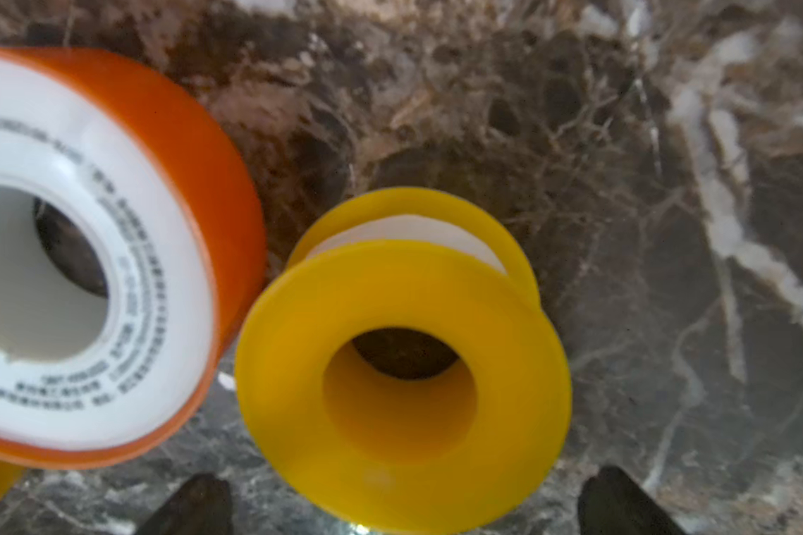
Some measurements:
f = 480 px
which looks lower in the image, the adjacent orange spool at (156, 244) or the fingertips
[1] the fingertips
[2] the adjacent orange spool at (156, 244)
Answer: 1
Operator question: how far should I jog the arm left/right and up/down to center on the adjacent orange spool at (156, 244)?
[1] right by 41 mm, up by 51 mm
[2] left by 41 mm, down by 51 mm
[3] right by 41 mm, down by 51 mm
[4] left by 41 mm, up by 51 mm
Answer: 4
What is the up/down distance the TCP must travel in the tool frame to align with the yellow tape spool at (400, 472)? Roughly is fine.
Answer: Up by 11 mm
